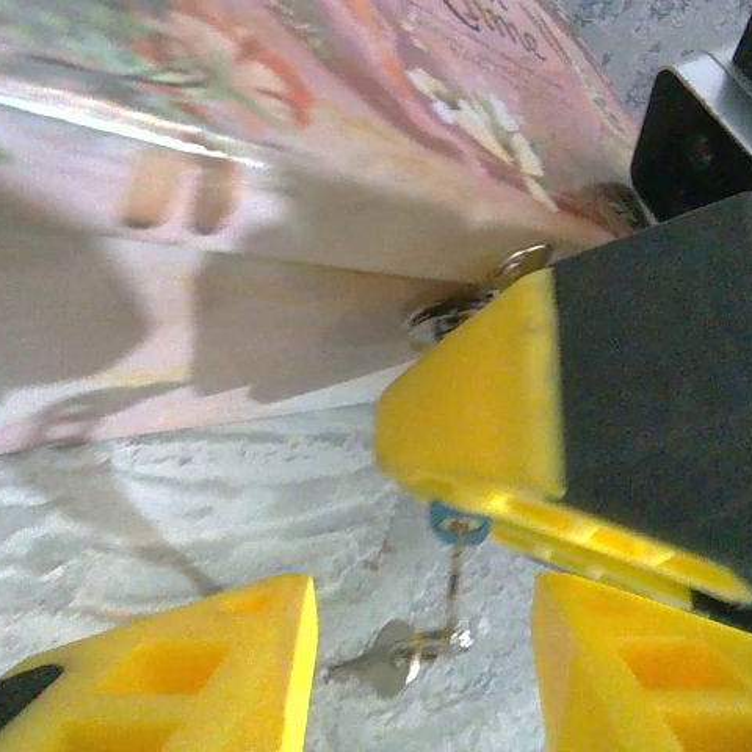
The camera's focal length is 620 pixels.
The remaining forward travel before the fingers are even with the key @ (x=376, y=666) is 3.2cm.
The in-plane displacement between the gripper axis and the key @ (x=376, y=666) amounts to 1.1cm to the left and 5.3cm down.
